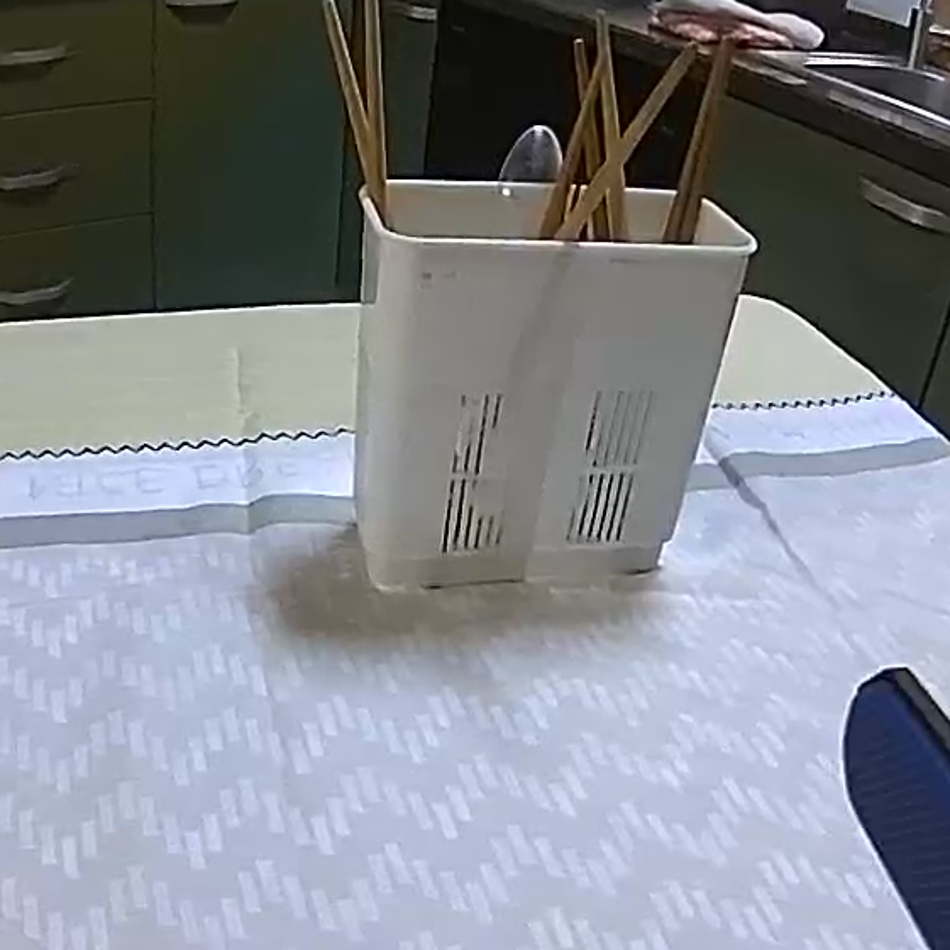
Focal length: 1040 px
Q1. Would a person carrying the white utensil basket at (530, 380) over to the pale yellow cloth at (202, 373) have to move it toward the right or the left side of the photo?
A1. left

Q2. Is the white utensil basket at (530, 380) thinner than 300 mm across?
A2. yes

Q3. Is the pale yellow cloth at (202, 373) closer to the camera or farther from it than the white utensil basket at (530, 380)?
A3. farther

